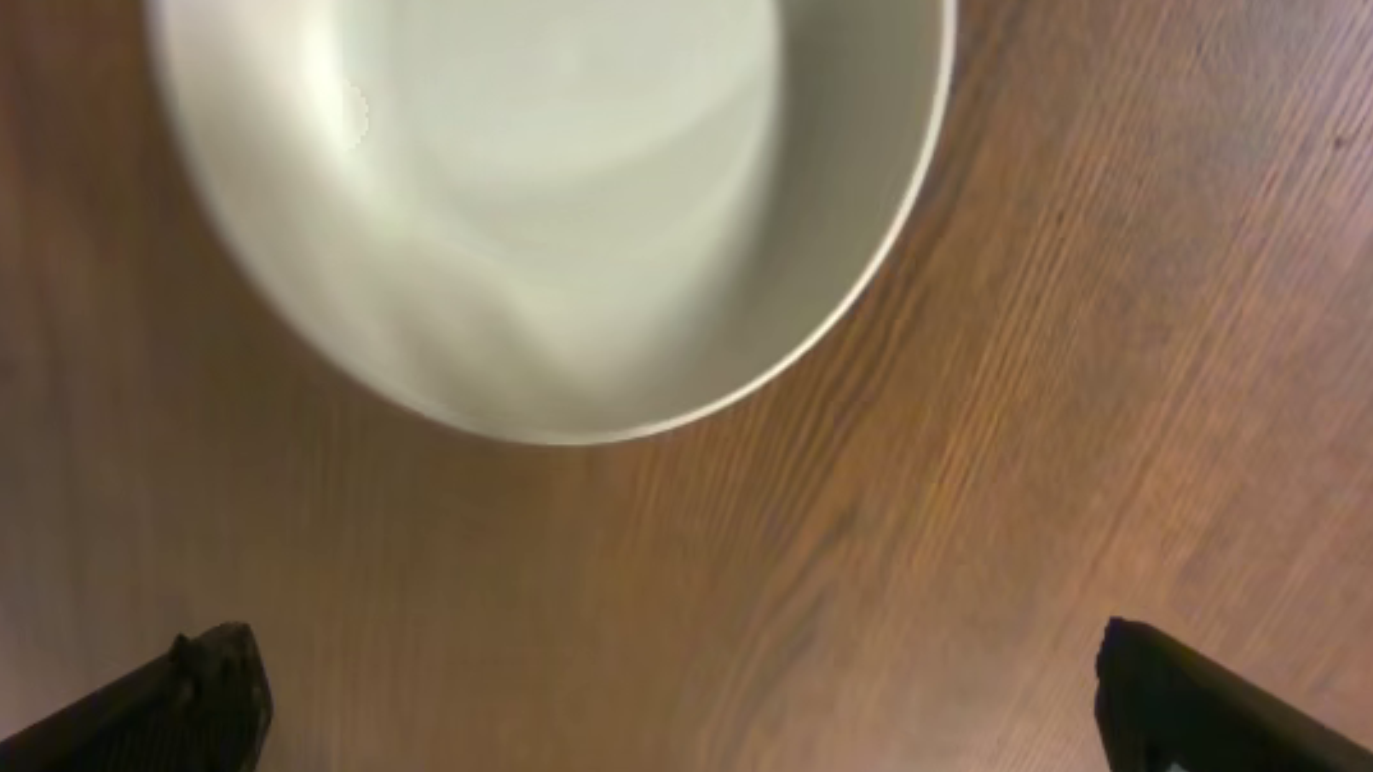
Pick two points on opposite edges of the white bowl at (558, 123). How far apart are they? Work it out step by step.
Real span: about 20.4 cm
Opposite edges: (195, 176), (921, 176)
Span in pixels = 921 - 195 = 726 px
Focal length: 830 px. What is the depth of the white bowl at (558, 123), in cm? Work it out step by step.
Distance from the camera = focal length * real span / span in pixels = 830 * 20.4 / 726 = 23.3 cm
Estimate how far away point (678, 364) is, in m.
0.259
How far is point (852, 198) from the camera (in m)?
0.236
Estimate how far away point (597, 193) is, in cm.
25.4
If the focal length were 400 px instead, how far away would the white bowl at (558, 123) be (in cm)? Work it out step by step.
Distance from the camera = focal length * real span / span in pixels = 400 * 20.4 / 726 = 11.2 cm
